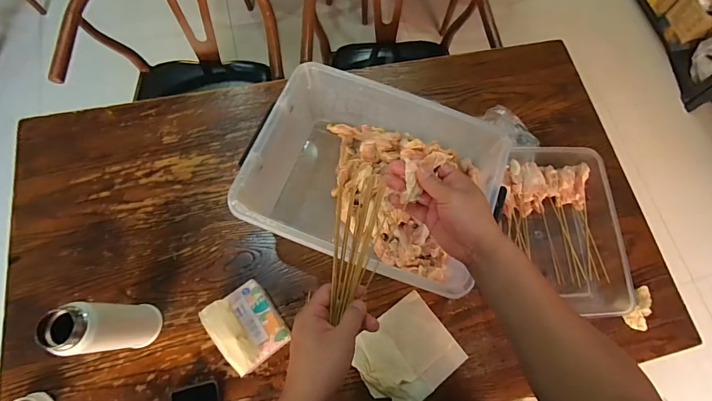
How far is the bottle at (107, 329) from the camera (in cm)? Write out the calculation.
Edge pixels: (35, 333), (162, 319)
Real size ≈ 18.8 cm
Apparent size = √((162 − 35)² + (333 − 319)²) = 128 px
Focal length ≈ 380 px
Depth = focal length × real size / apparent size = 380 × 18.8 / 128 = 55.8 cm
